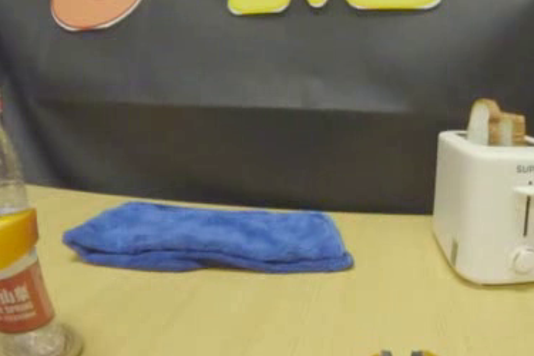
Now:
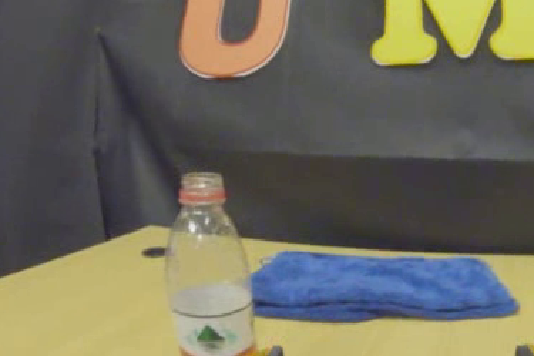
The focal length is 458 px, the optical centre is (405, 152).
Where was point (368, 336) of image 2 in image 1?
[187, 286]
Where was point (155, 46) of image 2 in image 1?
[30, 0]
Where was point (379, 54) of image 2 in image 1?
[235, 4]
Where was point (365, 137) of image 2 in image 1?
[213, 89]
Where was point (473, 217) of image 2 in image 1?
[318, 172]
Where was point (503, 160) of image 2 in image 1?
[348, 112]
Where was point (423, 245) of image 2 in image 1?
[269, 202]
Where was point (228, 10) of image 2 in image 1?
out of view
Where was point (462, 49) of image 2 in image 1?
out of view
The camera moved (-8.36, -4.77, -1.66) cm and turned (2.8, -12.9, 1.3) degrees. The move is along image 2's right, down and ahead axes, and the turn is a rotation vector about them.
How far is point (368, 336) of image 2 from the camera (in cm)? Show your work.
Same point in image 1: (187, 286)
Lens distortion: too large to triangulate
Depth by eye: about 47.3 cm
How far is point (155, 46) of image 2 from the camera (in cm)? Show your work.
Same point in image 1: (30, 0)
Lens distortion: too large to triangulate
Depth by eye: about 88.0 cm
